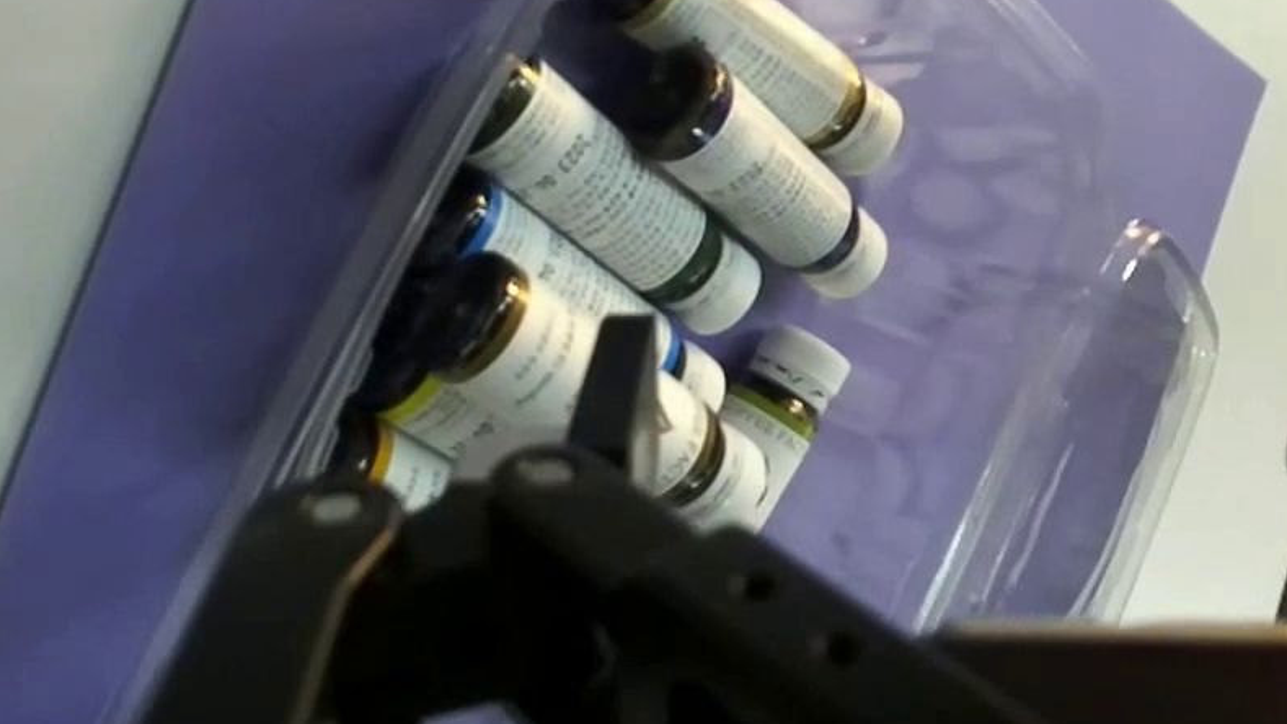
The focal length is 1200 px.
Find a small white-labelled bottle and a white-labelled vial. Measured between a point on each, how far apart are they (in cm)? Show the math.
Small white-labelled bottle: at (707, 129), depth ≈ 23.4 cm
White-labelled vial: at (482, 222), depth ≈ 21.9 cm
Gap in the image plane ≈ 4.4 cm
Depth gap = 23.4 − 21.9 = 1.5 cm
Total distance = √(gap in the image plane² + depth gap²) = √(4.4² + 1.5²) = 4.6 cm
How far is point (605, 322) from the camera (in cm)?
15.0
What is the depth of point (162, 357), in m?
0.21
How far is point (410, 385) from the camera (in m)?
0.22
